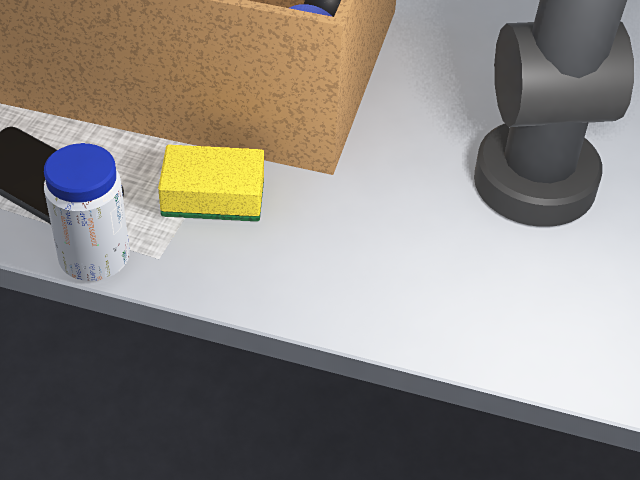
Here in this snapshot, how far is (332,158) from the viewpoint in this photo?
1053 mm

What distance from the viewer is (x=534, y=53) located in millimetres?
927

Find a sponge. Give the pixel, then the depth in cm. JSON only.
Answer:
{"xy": [211, 183], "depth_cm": 100.4}

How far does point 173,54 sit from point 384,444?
3.236 ft

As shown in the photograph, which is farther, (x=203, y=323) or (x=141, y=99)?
(x=141, y=99)

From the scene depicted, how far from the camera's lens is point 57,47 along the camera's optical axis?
1.045 metres

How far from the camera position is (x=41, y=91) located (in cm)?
109.1

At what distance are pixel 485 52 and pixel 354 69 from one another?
204 millimetres

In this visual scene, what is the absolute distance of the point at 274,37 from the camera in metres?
0.970

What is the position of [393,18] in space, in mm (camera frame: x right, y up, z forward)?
(78, 235, 1231)

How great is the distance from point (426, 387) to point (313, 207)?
205 millimetres

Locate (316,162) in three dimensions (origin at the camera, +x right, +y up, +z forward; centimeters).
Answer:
(-0.3, 7.1, 106.2)

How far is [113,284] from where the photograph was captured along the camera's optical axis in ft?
3.190

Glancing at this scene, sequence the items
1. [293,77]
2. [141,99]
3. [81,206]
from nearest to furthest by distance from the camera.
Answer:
[81,206] → [293,77] → [141,99]

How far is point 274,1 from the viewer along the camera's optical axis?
4.062 feet

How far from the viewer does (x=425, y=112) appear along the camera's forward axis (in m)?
1.132

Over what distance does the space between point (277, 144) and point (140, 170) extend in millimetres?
128

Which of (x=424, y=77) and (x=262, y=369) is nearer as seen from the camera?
(x=424, y=77)
